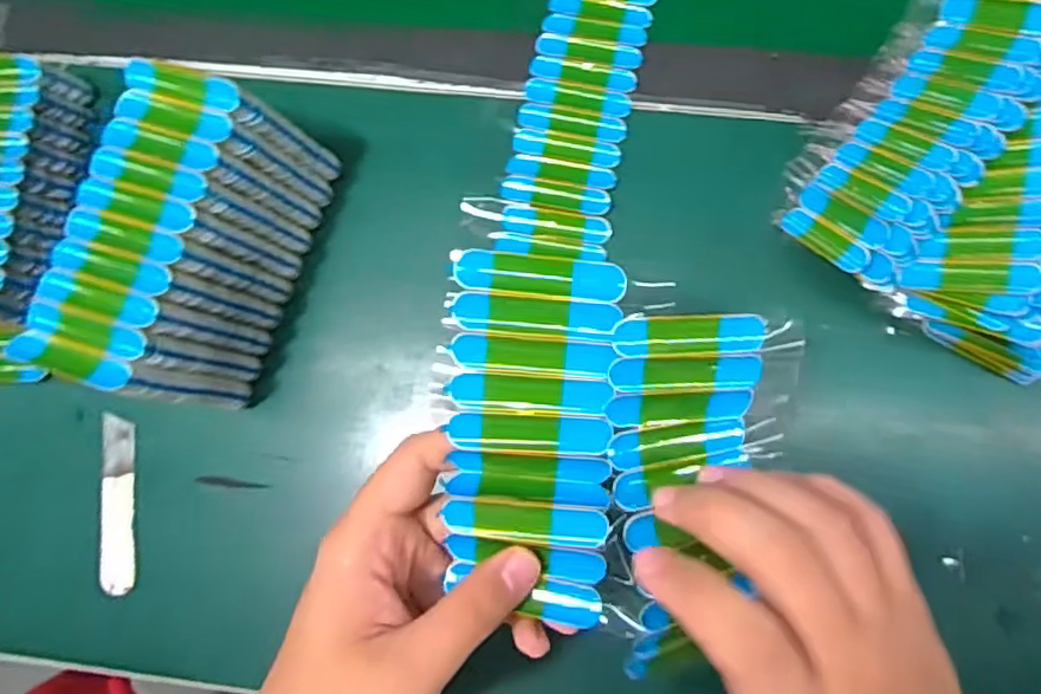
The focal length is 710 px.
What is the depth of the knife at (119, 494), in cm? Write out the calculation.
Opposite edges: (117, 415), (117, 597)
True size parallel to the image plane ≈ 10.2 cm
Size in the image = 597 - 415 = 182 px
Depth = focal length · true size / size in the image = 710 · 10.2 / 182 = 39.8 cm
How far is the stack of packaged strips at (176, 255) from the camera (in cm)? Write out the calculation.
Opposite edges: (232, 80), (107, 392)
True size parallel to the image plane ≈ 17.5 cm
Size in the image = √((232 - 107)² + (392 - 80)²) = 336 px
Depth = focal length · true size / size in the image = 710 · 17.5 / 336 = 37.0 cm
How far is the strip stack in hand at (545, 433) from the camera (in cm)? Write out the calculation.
Opposite edges: (550, 242), (524, 610)
True size parallel to the image plane ≈ 14.1 cm
Size in the image = √((550 - 524)² + (610 - 242)²) = 369 px
Depth = focal length · true size / size in the image = 710 · 14.1 / 369 = 27.1 cm
